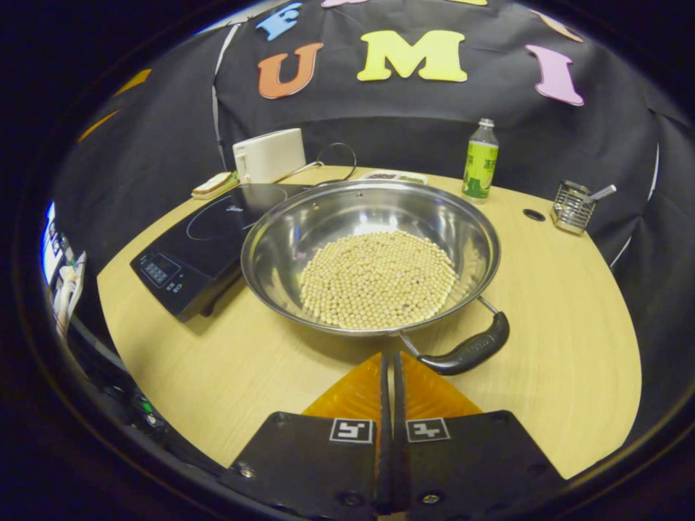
<question>Check: point [347, 340] nearer than 0.4 meters to camera?
Options: Yes | No</question>
<answer>Yes</answer>
<question>Is point [439, 305] nearer to the point the photo was taken from than point [333, 286]?
Options: Yes | No</question>
<answer>Yes</answer>
<question>Tell me how far it is between point [347, 340] and point [431, 157].
Options: 0.419 meters | 0.714 meters</question>
<answer>0.714 meters</answer>
<question>how far away is point [367, 100] from the camera in this shot
Options: 0.331 meters | 0.610 meters</question>
<answer>0.610 meters</answer>
<question>Would point [243, 319] be farther from the viewpoint than point [398, 168]?
Options: Yes | No</question>
<answer>No</answer>
<question>I'd like the distance from the camera to point [431, 157].
Options: 0.346 meters | 1.295 meters | 0.669 meters | 0.179 meters</question>
<answer>0.669 meters</answer>
